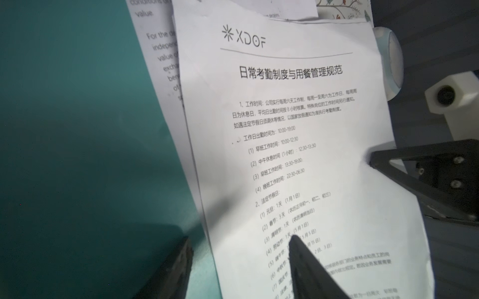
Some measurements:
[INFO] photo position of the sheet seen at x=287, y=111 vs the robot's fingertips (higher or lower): higher
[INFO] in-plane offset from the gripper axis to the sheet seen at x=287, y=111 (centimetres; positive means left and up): [-4.4, 4.9]
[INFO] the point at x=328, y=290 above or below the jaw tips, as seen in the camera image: below
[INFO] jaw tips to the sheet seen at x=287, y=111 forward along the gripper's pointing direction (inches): 3.4
